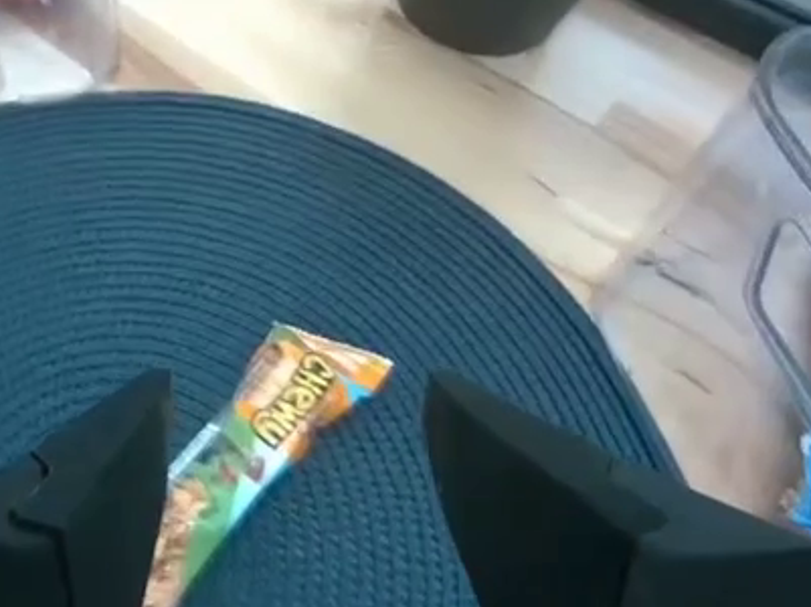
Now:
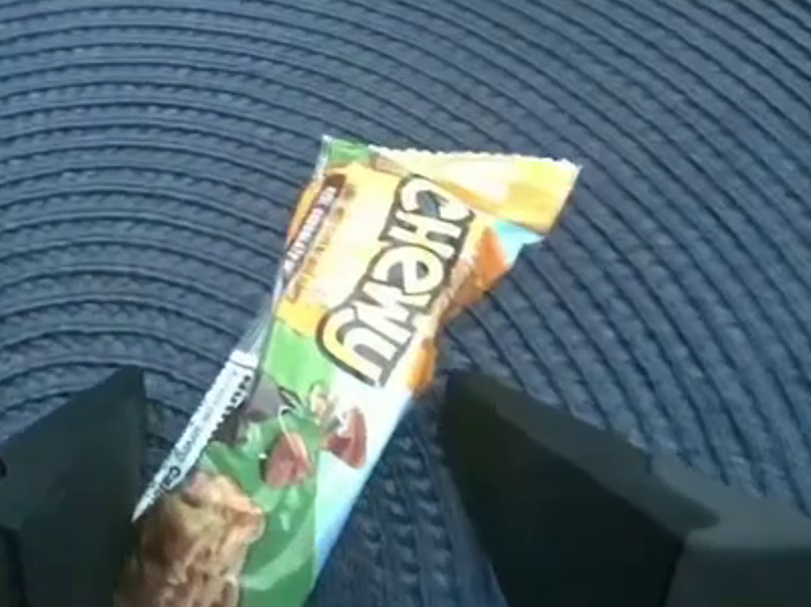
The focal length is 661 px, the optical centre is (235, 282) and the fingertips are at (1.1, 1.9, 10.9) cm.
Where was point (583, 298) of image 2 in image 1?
[382, 436]
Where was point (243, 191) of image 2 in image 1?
[214, 342]
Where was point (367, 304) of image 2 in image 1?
[277, 410]
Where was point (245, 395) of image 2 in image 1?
[211, 444]
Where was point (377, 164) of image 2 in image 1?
[296, 343]
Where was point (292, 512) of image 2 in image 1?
[223, 498]
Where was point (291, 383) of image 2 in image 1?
[234, 440]
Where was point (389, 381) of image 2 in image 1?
[280, 447]
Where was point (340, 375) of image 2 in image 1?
[257, 440]
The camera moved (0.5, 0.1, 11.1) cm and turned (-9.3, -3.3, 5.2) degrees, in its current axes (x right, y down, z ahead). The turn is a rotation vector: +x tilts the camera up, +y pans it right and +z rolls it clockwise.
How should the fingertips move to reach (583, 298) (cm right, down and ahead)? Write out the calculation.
Same point in image 1: (382, 436)
Lens distortion: small
Without the rotation = (382, 436) rotated by (9.3, 3.3, -5.2) degrees = (427, 312)
Parallax in x = 427 - 583 = -156 px
Pixels from centre = 427 - 235 = 192 px
Depth = (focal length * move right - pixels from centre * move ahead) / parallax = (661 * 0.5 - 192 * 11.1) / (-156) = (330.5 - 2131.2) / (-156) = -1800.7 / (-156) = 11.5 cm
Right of the camera = (x - centre x) * depth / focal length = (583 - 235) * 11.5 / 661 = 6.1 cm
Down from the camera = (y - centre y) * depth / focal length = (298 - 282) * 11.5 / 661 = 0.3 cm
From the fingertips = (right, down, depth) - fingertips = (6.1, 0.3, 11.5) - (1.1, 1.9, 10.9) = (5.0, -1.6, 0.6) cm
Between the fingers? no
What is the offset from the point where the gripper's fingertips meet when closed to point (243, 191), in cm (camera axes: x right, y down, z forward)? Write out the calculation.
Same point in image 1: (214, 342)
Lens distortion: small
Without the rotation = (214, 342) rotated by (9.3, 3.3, -5.2) degrees = (253, 235)
Parallax in y = 235 - 191 = 44 px
Pixels from centre = 235 - 282 = -47 px
Depth = (focal length * move down - pixels from centre * move ahead) / parallax = (661 * 0.1 - (-47) * 11.1) / 44 = (66.1 - (-521.7)) / 44 = 587.8 / 44 = 13.4 cm
Right of the camera = (x - centre x) * depth / focal length = (243 - 235) * 13.4 / 661 = 0.2 cm
Down from the camera = (y - centre y) * depth / focal length = (191 - 282) * 13.4 / 661 = -1.8 cm
From the fingertips = (right, down, depth) - fingertips = (0.2, -1.8, 13.4) - (1.1, 1.9, 10.9) = (-0.9, -3.7, 2.5) cm
Between the fingers? no
